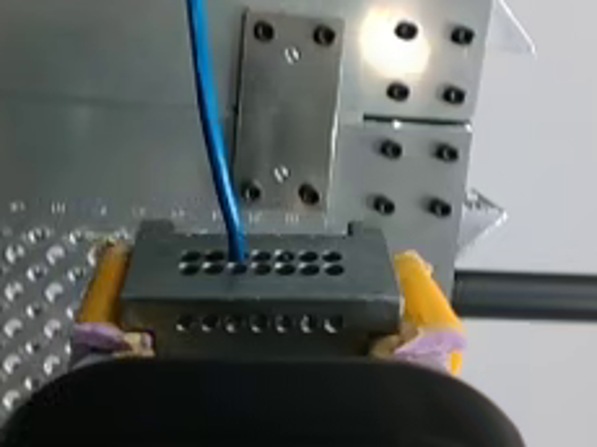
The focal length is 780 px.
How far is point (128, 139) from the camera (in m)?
0.392
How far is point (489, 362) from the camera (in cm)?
48.6
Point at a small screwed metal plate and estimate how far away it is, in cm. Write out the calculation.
Pixel: (289, 115)
Opposite edges: (278, 208), (294, 16)
Size in the image = sqrt((294 - 278)^2 + (208 - 16)^2) = 193 px
Actual size: about 9.8 cm
Distance from the camera = focal length * actual size / size in the image = 780 * 9.8 / 193 = 39.6 cm
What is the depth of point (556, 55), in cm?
43.6
